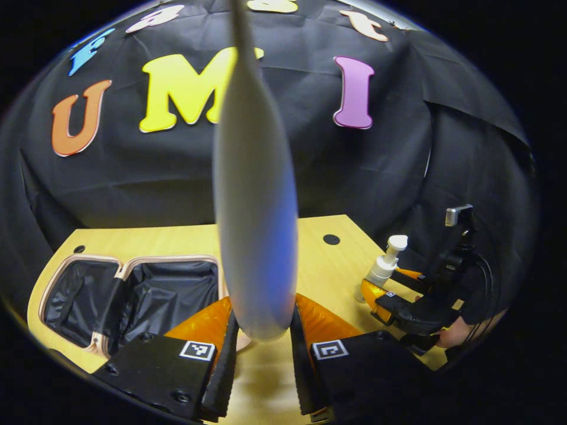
Prompt: ok so the bottle at column 381, row 268 and the white tube at column 253, row 200, which one is further away from the camera in this shot
Answer in a sentence.
Response: The bottle is further away.

Prompt: From the camera, how far is the spot at pixel column 176, row 127? Answer in a sentence.
Response: The spot at pixel column 176, row 127 sits about 38.4 centimetres away.

Prompt: Work out how far the small pink suitcase at column 127, row 295 is from the camera's viewpoint. Answer in a sentence.
Response: The depth is 22.9 centimetres.

Prompt: State how much farther from the camera the spot at pixel column 335, row 160 is than the spot at pixel column 411, row 279. Tell me briefly.
Response: 29.6 centimetres.

Prompt: At what distance from the camera does the spot at pixel column 253, row 215 appear? Tell me briefly.
Response: Depth: 6.0 centimetres.

Prompt: I'd like the distance from the camera to the spot at pixel column 401, row 247. Tell me briefly.
Response: 25.2 centimetres or so.

